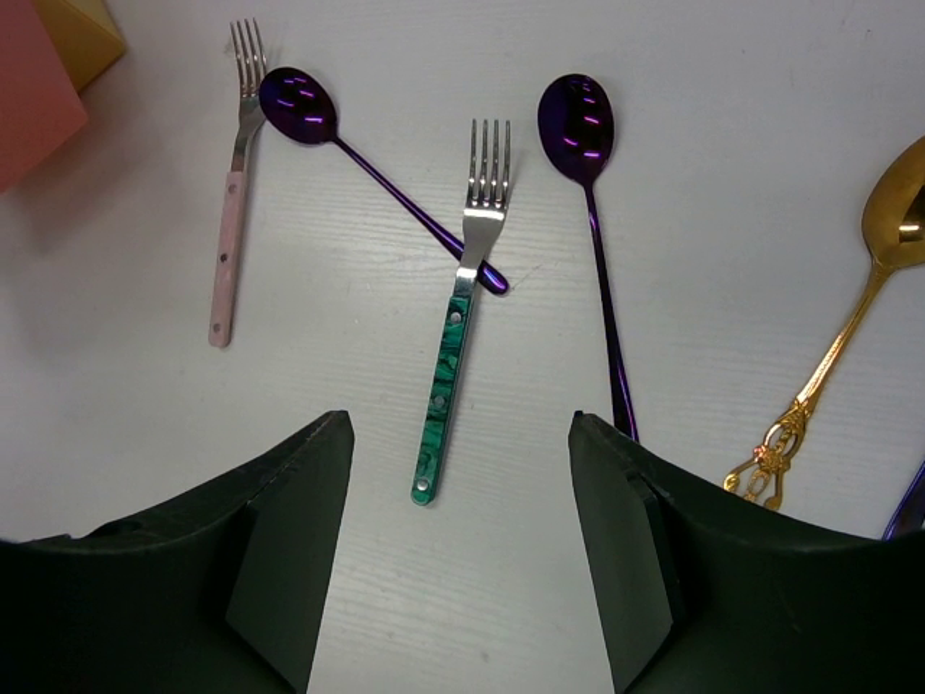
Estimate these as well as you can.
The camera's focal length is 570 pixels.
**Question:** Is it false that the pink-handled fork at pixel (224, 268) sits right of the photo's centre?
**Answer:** yes

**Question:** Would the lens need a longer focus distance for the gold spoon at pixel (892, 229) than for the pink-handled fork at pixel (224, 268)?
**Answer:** no

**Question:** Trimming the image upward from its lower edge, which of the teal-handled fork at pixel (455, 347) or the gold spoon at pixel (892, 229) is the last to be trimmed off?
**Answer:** the gold spoon

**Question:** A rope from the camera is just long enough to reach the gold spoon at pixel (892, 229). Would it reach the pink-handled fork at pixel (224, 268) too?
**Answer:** no

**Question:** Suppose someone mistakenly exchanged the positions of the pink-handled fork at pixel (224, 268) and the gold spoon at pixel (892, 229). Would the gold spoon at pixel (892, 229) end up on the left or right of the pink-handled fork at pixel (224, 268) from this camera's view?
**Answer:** left

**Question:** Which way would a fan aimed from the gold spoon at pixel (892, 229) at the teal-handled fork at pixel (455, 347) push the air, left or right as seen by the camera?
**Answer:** left

